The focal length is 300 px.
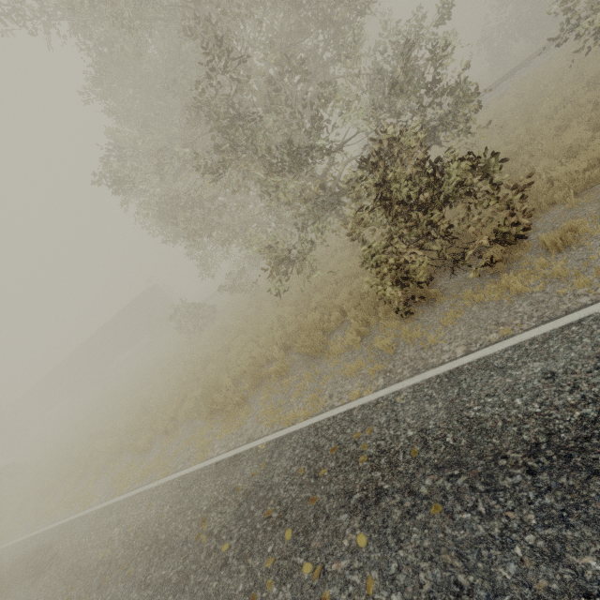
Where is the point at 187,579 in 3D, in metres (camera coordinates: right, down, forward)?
(-1.72, 4.29, 4.60)

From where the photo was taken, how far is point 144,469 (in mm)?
9500

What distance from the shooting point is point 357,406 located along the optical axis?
17.6 feet

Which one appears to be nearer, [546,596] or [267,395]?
[546,596]

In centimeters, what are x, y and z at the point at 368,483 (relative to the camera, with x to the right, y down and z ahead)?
(91, 242, 397)

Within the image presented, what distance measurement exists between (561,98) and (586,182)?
735cm

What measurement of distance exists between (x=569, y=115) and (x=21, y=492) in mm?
32099

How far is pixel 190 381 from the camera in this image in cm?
1319

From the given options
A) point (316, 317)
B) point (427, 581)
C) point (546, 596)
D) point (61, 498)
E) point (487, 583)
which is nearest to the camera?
point (546, 596)

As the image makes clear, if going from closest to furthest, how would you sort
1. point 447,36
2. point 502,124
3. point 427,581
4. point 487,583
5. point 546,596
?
point 546,596 < point 487,583 < point 427,581 < point 447,36 < point 502,124

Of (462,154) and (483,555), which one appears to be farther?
(462,154)

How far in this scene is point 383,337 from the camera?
6.83 m

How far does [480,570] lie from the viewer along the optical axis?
2.62 metres

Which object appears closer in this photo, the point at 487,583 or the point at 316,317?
the point at 487,583

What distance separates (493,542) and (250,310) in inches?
555

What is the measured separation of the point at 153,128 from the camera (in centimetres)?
1223

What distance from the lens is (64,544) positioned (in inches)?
336

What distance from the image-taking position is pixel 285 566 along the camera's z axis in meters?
3.77

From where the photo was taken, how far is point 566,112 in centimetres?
988

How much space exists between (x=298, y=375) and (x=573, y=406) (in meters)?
5.68

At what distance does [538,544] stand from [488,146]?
43.4 ft

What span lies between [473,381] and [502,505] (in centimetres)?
166
